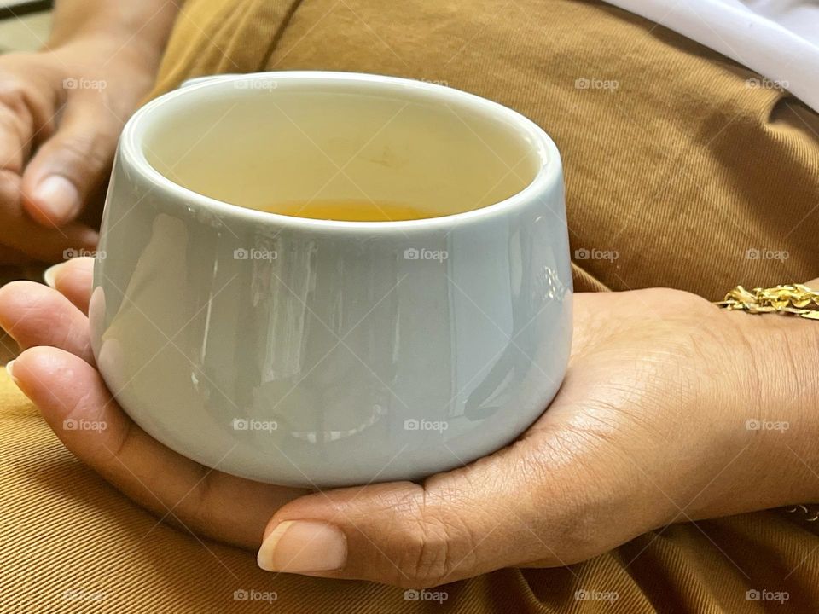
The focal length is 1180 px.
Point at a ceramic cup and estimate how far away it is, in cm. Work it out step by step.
Position in the image: (332, 290)
Opposite edges: (96, 269), (571, 286)
Apparent span = √((571 − 96)² + (286 − 269)²) = 475 px
Real span ≈ 9.3 cm
Distance from the camera = focal length × real span / apparent span = 1180 × 9.3 / 475 = 23.1 cm
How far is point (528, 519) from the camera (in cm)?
24.5
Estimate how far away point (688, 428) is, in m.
0.275
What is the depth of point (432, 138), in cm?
28.0
